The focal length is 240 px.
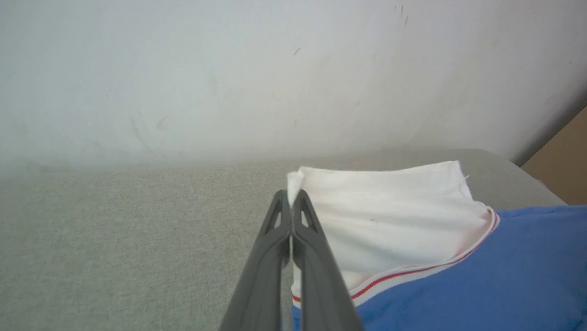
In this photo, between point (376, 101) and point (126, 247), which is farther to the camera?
point (376, 101)

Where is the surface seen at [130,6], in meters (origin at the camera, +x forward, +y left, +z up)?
(0.270, 0.189, 0.185)

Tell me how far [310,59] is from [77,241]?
367 mm

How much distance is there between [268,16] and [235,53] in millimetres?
69

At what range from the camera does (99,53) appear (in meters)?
0.29

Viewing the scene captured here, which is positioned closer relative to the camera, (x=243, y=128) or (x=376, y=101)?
(x=243, y=128)

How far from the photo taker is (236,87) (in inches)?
14.98

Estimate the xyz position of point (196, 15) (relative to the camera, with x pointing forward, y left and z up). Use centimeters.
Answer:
(29.6, 12.2, 18.8)

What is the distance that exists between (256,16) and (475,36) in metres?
0.43

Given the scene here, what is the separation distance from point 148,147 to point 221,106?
0.14m

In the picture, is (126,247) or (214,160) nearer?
(126,247)

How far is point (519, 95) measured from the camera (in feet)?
2.08

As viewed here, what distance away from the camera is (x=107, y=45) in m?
0.29

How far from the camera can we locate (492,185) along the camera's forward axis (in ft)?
1.39

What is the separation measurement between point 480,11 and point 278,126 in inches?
16.96

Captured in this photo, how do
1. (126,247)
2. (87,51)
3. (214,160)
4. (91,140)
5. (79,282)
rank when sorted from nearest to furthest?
(79,282) → (126,247) → (87,51) → (91,140) → (214,160)

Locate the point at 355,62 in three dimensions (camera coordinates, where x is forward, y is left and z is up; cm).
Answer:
(41.2, -10.8, 17.9)

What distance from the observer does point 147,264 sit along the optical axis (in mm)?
205

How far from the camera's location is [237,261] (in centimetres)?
22.0

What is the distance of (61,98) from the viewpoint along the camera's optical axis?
1.032 ft

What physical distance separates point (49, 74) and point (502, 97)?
93.3 cm

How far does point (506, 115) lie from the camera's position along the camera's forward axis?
683mm

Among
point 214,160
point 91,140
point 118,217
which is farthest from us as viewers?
point 214,160
